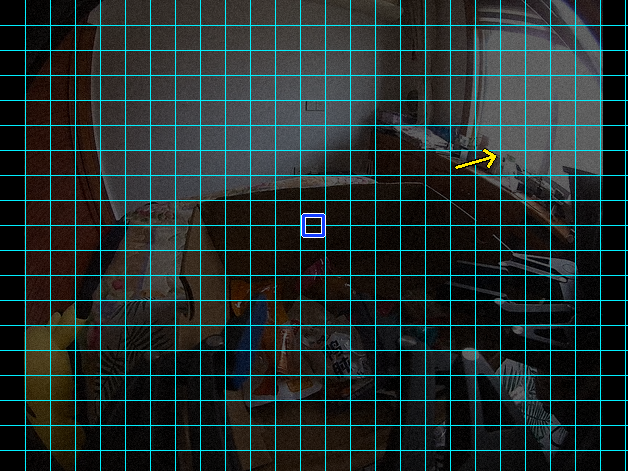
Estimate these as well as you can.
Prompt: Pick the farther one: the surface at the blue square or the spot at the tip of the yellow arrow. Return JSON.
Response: {"estimate": "spot at the tip of the yellow arrow"}

